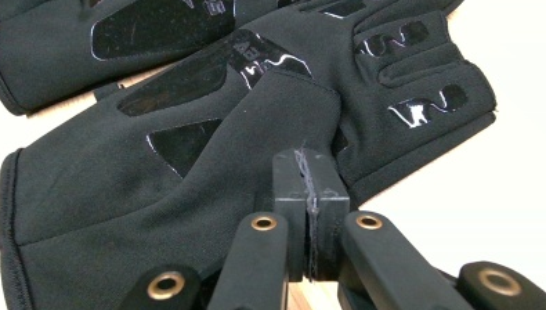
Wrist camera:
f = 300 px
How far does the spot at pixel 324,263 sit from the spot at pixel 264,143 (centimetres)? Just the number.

5.1

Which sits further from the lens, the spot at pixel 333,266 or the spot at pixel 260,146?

spot at pixel 260,146

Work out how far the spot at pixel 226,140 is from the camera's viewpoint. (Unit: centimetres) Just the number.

10.9

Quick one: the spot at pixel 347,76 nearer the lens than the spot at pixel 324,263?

no

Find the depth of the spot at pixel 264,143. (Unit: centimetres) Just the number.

11.1

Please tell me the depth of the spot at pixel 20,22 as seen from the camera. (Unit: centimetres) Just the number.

17.3

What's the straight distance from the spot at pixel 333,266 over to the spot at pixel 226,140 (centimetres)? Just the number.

5.8

